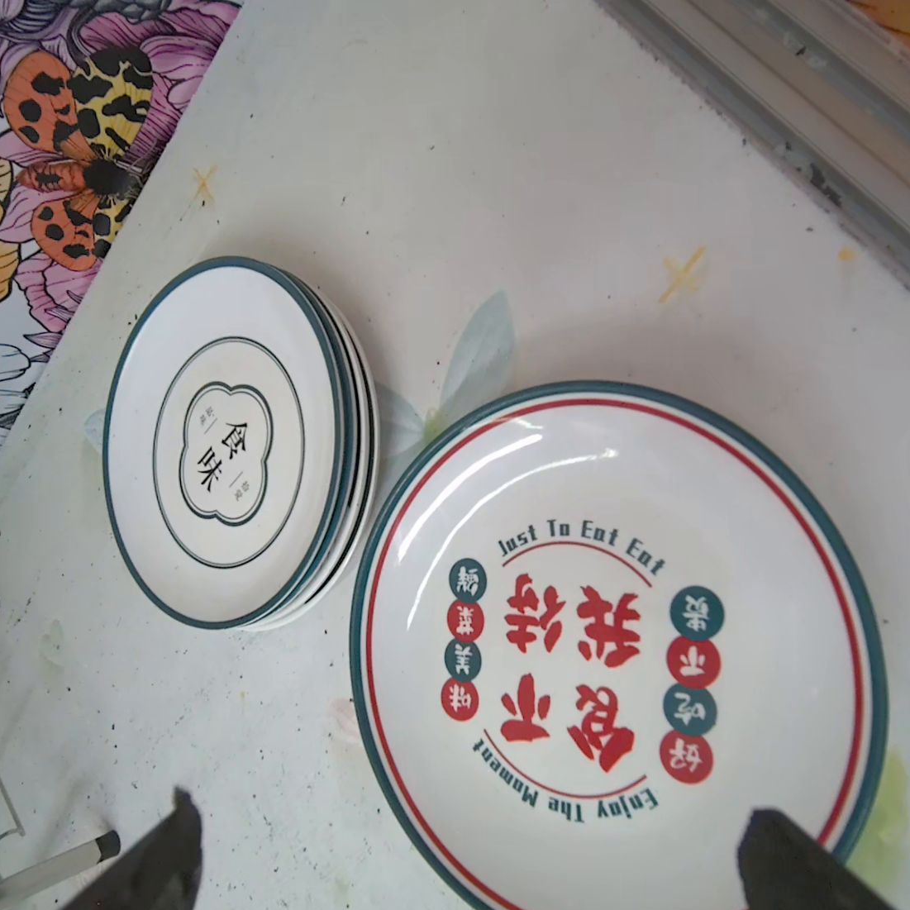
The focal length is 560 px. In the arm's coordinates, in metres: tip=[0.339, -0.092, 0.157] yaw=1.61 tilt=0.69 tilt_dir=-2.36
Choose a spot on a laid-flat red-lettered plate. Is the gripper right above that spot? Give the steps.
Laid-flat red-lettered plate: pixel (622, 654)
Spot straight below the gripper: (639, 672)
Offset right in the image: about -0.006 m
Offset up in the image: about 0.006 m
Image right, in the arm's axes = (cos(yaw), sin(yaw)) = (cos(1.61), sin(1.61)) = (-0.039, 0.999)
Image up, in the arm's axes = (-sin(yaw), cos(yaw)) = (-0.999, -0.039)
Move = offset right * image right + offset up * image up = -0.006 * (-0.039, 0.999) + 0.006 * (-0.999, -0.039) = (-0.006, -0.006) m
New position = tip + move = (0.339, -0.092) + (-0.006, -0.006) = (0.333, -0.098) m
Length of the move = sqrt((-0.006)^2 + (-0.006)^2) = 0.008 m
Lined up (within 0.02 m)? 0.008 < 0.02, so yes
